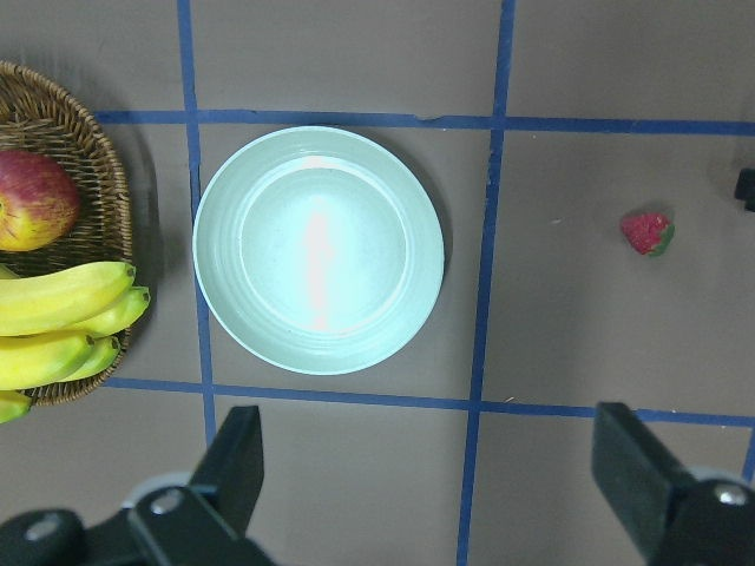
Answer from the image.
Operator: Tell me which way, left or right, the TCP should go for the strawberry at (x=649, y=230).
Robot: right
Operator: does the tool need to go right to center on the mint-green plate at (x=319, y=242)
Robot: no
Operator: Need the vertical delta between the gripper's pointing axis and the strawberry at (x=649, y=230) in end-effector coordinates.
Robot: up: 0.025 m
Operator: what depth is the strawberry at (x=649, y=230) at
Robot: 0.403 m
